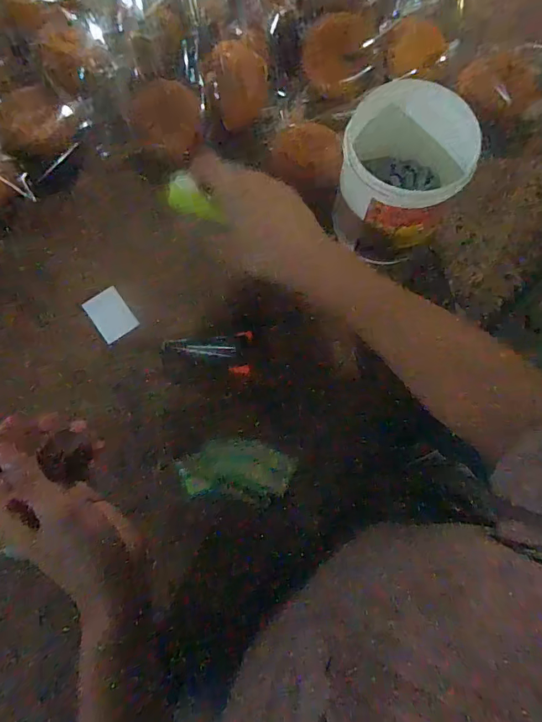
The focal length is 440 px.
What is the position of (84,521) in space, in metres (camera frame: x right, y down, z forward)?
(-0.145, 0.125, 0.344)

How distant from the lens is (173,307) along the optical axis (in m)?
0.461

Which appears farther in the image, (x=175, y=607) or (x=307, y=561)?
(x=307, y=561)

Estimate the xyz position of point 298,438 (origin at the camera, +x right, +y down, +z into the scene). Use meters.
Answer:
(0.027, 0.075, 0.427)

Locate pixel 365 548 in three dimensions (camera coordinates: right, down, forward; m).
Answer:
(0.087, 0.173, 0.407)

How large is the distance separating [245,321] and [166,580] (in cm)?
24.1

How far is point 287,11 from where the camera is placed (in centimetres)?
47.1

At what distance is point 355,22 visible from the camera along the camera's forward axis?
482 mm

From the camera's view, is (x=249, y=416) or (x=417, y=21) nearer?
(x=249, y=416)

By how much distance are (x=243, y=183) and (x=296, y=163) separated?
0.346ft

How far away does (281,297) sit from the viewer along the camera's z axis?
43.3 centimetres

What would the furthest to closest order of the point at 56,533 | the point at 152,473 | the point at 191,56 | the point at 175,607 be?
1. the point at 191,56
2. the point at 152,473
3. the point at 175,607
4. the point at 56,533

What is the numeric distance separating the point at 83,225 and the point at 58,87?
0.152 metres

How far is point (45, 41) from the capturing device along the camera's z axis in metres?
0.469

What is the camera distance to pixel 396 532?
40.3 cm

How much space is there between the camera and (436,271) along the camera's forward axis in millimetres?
452

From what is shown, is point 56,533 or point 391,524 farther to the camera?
point 391,524

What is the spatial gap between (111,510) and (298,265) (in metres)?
0.274

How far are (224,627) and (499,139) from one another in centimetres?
55.5

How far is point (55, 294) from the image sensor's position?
0.432m

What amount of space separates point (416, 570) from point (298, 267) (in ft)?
0.967

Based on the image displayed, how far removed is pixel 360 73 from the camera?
48.7cm

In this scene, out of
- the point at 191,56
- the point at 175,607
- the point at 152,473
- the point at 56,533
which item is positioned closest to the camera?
the point at 56,533
